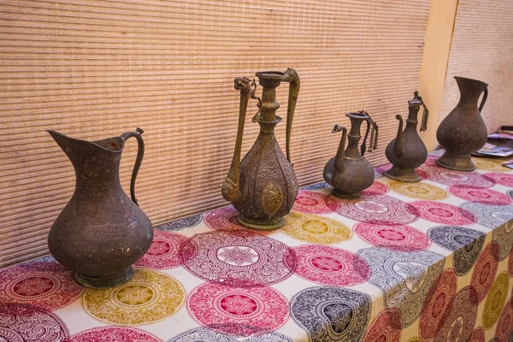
From one end to the other, the antique metal pitcher at (264, 159) is roughly 0.35 meters.
In real life, the jug spout at (235, 166) is about 0.28 meters long.
The distance between the lens and the jug spout at (235, 166) is 1.58 meters.
The antique metal pitcher at (264, 159) lies at a distance from the jug spout at (235, 166) of about 0.07 meters.
From the viewpoint of this photo, the antique metal pitcher at (264, 159) is 1.60 meters away.
